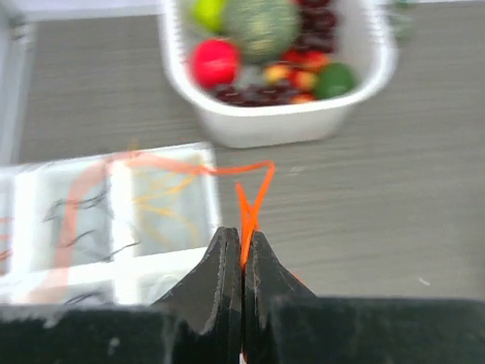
How do the white divided tray at (76, 197) and point (209, 268) compare, which is closer to the camera? Answer in a sentence.
Of the white divided tray at (76, 197) and point (209, 268), the lower depth value goes to point (209, 268).
Need depth of point (28, 240) from the camera. (in cm) Answer in a sentence.
By my estimate, point (28, 240) is 49.4 centimeters from the camera.
Give me the range from the camera to point (195, 233). (in cm) Tell me briefly.
Point (195, 233) appears at a camera distance of 57.2 centimeters.
Give me the depth of point (139, 222). (in cm) Tell me briefly.
Measured from the camera, point (139, 222) is 55.8 centimeters away.
Can you tell how far point (372, 187) is from the camera, in cm? Tell me briefly.
The z-distance from the camera to point (372, 187) is 60.4 centimeters.
